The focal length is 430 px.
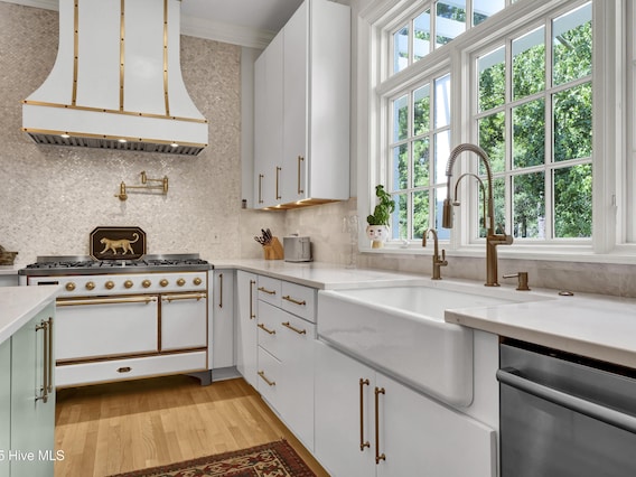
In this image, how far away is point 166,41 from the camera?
3.34 meters

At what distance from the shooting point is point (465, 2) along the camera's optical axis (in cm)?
220

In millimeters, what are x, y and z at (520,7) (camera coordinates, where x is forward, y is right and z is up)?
(1786, 838, 959)

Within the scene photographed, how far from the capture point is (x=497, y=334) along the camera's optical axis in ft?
3.21

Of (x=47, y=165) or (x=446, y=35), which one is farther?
(x=47, y=165)

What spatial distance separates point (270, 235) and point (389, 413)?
8.68 ft

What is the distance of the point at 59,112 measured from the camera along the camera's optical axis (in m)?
2.96

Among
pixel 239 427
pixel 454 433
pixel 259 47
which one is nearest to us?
pixel 454 433

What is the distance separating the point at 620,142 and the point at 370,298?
109 cm

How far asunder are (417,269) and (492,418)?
4.62ft

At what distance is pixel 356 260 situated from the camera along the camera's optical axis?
2945mm

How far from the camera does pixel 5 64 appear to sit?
3.29m

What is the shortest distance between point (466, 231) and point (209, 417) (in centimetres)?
186

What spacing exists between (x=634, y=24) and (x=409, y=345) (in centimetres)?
131

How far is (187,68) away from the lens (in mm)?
3846

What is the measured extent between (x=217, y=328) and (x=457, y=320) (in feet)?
8.23

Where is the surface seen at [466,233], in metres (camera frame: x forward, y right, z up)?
(2.16, 0.74, 0.03)

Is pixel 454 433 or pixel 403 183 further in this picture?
pixel 403 183

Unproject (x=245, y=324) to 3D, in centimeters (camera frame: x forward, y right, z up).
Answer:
(310, -52, -61)

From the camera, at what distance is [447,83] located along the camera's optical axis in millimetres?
2379

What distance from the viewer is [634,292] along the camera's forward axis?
1351 millimetres

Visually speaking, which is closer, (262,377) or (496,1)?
(496,1)

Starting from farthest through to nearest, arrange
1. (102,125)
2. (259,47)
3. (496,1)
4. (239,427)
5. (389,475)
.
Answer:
1. (259,47)
2. (102,125)
3. (239,427)
4. (496,1)
5. (389,475)
